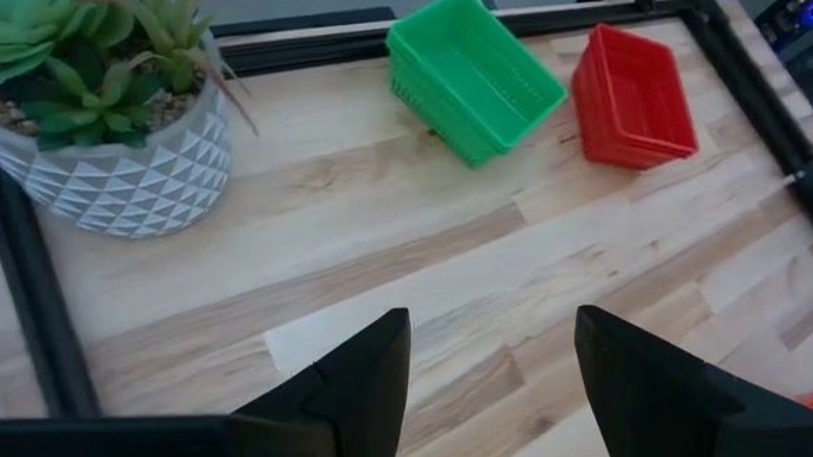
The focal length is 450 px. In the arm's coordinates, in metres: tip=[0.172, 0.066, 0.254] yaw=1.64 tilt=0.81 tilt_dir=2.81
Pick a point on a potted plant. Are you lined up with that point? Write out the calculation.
Potted plant: pixel (112, 106)
Where the gripper would land if it went straight down: (329, 399)
Gap right in the image ≈ -0.144 m
Gap up in the image ≈ 0.133 m
Image right, in the arm's axes = (cos(yaw), sin(yaw)) = (cos(1.64), sin(1.64)) = (-0.069, 0.998)
Image up, in the arm's axes = (-sin(yaw), cos(yaw)) = (-0.998, -0.069)
Move = gap right × image right + gap up × image up = -0.144 × (-0.069, 0.998) + 0.133 × (-0.998, -0.069) = (-0.123, -0.153) m
New position = tip + move = (0.172, 0.066) + (-0.123, -0.153) = (0.049, -0.087) m
Length of the move = √((-0.123)² + (-0.153)²) = 0.196 m
Lined up (within 0.02 m)? 0.196 ≥ 0.02, so no
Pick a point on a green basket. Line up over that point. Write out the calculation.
Green basket: pixel (474, 70)
Where the gripper would land if it went straight down: (329, 399)
Gap right in the image ≈ 0.118 m
Gap up in the image ≈ 0.349 m
Image right, in the arm's axes = (cos(yaw), sin(yaw)) = (cos(1.64), sin(1.64)) = (-0.069, 0.998)
Image up, in the arm's axes = (-sin(yaw), cos(yaw)) = (-0.998, -0.069)
Move = gap right × image right + gap up × image up = 0.118 × (-0.069, 0.998) + 0.349 × (-0.998, -0.069) = (-0.356, 0.094) m
New position = tip + move = (0.172, 0.066) + (-0.356, 0.094) = (-0.184, 0.160) m
Length of the move = √((-0.356)² + 0.094²) = 0.368 m
Lined up to begin with (within 0.02 m)? 0.368 ≥ 0.02, so no
